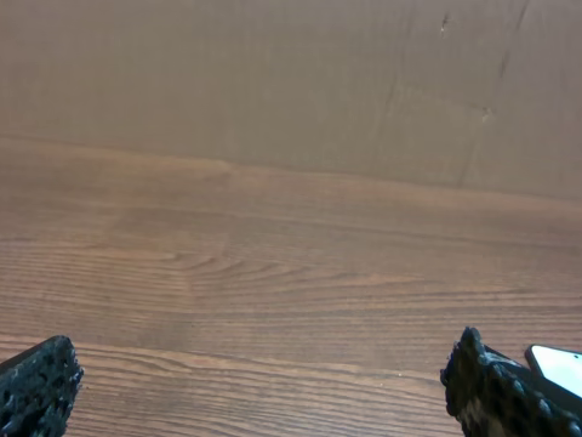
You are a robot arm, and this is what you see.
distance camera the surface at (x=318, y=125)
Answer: 601 millimetres
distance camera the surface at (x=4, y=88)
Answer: 565 millimetres
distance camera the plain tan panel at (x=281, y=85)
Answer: 571 millimetres
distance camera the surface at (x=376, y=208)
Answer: 540 millimetres
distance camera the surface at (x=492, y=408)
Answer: 83 millimetres
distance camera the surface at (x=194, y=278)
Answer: 367 millimetres
